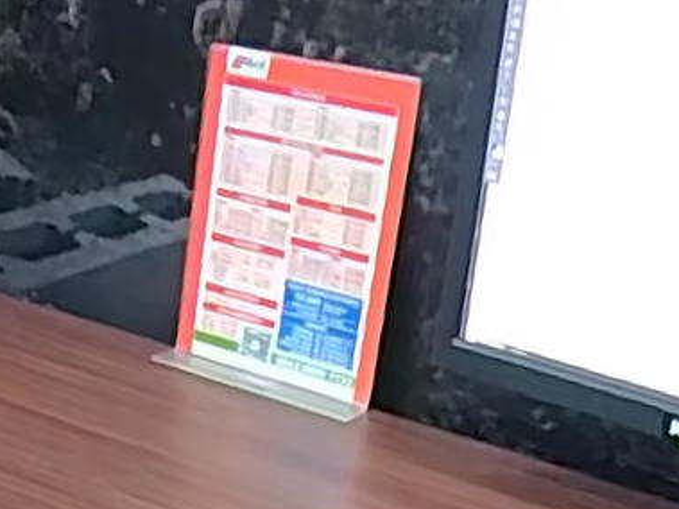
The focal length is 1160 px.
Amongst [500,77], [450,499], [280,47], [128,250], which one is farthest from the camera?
[128,250]

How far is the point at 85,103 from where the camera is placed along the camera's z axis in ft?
2.791

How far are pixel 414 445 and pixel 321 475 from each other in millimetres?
70

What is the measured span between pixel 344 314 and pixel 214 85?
0.177 m

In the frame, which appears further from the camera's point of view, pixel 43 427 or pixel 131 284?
pixel 131 284

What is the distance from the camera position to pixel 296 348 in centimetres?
77.1

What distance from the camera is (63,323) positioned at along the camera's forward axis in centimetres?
85.4

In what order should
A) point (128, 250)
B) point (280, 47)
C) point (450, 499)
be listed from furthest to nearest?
point (128, 250) → point (280, 47) → point (450, 499)

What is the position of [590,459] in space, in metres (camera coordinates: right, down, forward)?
(0.159, 0.130, 0.732)

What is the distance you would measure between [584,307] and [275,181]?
0.251m

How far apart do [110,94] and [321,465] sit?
1.035 feet

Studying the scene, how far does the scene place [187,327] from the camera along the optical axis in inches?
31.73

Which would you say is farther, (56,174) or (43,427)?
(56,174)

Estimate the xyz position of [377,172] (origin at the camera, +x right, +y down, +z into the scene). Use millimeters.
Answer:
(23, -50, 731)

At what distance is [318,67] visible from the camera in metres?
0.747

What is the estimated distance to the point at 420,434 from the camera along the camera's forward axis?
2.428 feet

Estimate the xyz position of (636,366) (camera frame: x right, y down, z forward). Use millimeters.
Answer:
(150, 57, 585)

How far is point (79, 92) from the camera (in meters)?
0.850

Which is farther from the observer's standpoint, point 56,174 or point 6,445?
point 56,174

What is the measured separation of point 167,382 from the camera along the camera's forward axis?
2.589ft

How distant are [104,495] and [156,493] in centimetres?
3.0

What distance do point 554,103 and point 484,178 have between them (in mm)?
51

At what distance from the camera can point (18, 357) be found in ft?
2.581
